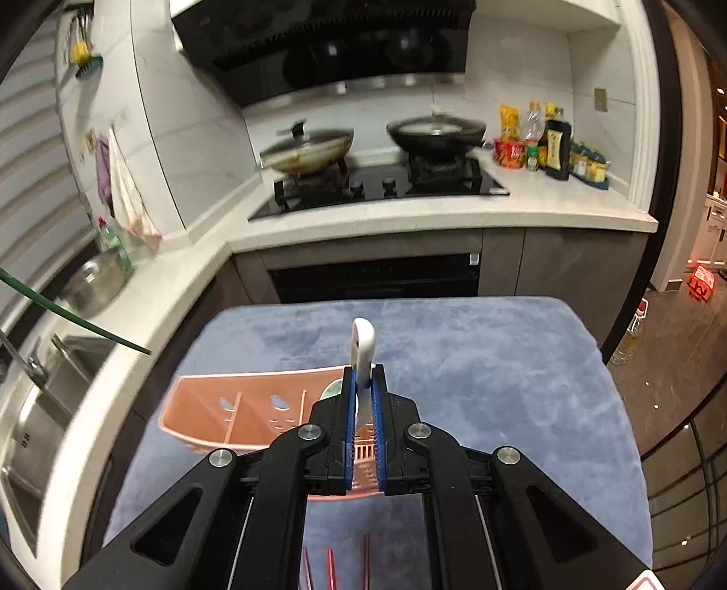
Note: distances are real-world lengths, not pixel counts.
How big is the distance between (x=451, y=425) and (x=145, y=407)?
536 mm

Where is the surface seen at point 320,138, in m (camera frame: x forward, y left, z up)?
(0.786, 0.132, 0.485)

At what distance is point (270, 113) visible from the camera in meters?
0.988

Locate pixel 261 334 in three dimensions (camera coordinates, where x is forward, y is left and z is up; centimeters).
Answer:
(47.9, 18.0, -6.9)

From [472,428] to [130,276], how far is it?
998 mm

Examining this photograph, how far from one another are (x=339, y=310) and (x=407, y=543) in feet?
1.236

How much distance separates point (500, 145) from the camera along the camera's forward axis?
0.867 m

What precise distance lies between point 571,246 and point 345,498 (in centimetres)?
79.8

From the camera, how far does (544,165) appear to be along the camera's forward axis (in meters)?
0.820

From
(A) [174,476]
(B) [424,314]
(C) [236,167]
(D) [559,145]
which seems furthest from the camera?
(C) [236,167]

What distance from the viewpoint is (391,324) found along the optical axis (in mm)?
445

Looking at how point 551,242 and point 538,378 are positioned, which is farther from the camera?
point 551,242

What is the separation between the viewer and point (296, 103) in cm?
95.8

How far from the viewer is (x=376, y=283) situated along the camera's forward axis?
2.586ft

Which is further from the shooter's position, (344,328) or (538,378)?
(344,328)

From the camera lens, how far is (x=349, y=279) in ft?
2.586

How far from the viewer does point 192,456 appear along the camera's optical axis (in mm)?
294

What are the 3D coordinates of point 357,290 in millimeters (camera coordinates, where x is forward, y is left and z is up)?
(808, 16, 14)

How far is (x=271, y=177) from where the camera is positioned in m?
1.166

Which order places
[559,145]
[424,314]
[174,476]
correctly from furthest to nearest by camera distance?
[559,145] → [424,314] → [174,476]

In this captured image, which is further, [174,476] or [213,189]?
[213,189]

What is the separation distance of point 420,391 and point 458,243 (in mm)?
463

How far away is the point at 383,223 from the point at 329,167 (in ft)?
1.206
